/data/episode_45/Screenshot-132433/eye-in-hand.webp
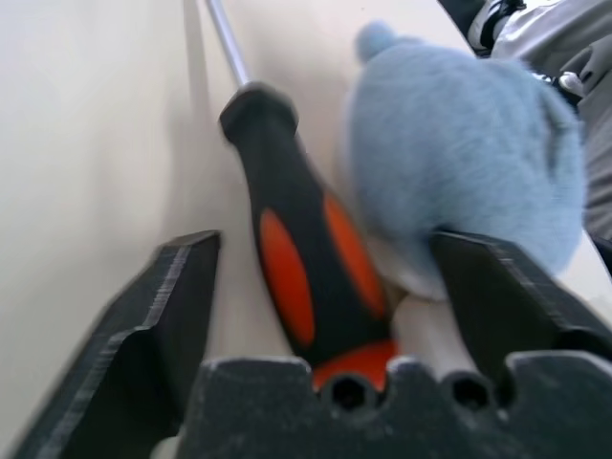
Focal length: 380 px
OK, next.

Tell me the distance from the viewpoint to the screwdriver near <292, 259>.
8.8 cm.
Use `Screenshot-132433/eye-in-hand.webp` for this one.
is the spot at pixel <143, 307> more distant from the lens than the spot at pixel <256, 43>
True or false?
False.
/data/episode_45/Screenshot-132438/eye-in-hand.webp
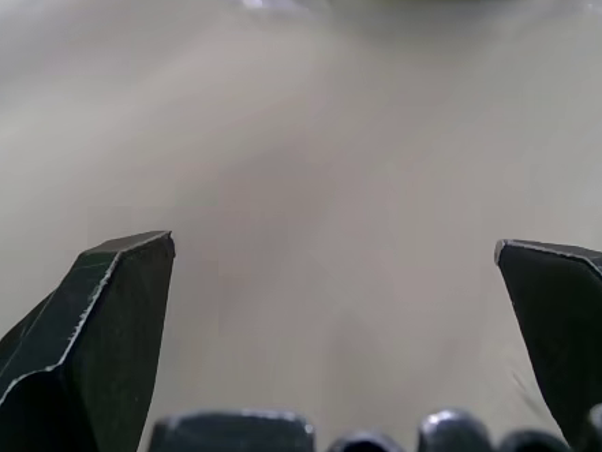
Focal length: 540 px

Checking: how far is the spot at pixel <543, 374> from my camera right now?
8.6 cm.
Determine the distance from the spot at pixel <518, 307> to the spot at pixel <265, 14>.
19.7 cm.
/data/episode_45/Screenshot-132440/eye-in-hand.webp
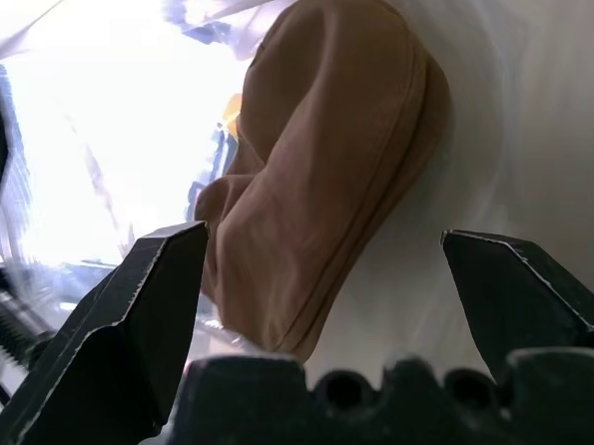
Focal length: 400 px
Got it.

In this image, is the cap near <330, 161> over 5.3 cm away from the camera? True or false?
True.
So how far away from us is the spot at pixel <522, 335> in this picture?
7.2 cm.
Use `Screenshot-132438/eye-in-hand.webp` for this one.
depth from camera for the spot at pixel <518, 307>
9.6 cm.
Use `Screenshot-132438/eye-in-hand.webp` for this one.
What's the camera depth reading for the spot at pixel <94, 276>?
7.1 cm.
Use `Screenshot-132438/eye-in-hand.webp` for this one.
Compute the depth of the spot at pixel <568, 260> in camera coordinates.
7.8 cm.
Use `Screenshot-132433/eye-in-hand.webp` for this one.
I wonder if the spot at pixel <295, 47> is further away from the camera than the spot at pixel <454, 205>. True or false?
True.
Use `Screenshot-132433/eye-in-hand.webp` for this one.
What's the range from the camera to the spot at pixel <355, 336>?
8.1 cm.
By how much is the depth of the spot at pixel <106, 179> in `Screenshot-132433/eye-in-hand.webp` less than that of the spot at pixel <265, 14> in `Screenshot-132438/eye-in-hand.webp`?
12.9 cm.
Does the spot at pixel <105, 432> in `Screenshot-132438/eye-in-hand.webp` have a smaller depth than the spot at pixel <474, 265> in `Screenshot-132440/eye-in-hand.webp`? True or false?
True.
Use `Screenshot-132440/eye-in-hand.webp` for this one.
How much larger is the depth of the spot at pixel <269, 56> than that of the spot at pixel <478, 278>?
6.5 cm.
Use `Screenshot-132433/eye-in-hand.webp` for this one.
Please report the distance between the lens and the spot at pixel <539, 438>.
4.6 cm.
